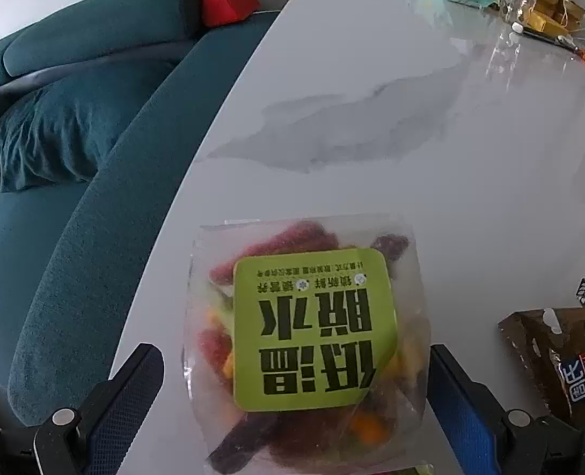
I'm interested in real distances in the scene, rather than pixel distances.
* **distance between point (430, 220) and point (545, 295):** 0.08m
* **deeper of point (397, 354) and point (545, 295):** Point (545, 295)
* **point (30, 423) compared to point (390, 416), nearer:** Point (390, 416)
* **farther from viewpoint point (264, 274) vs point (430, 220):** Point (430, 220)
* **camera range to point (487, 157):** 0.20m
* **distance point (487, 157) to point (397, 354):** 0.19m
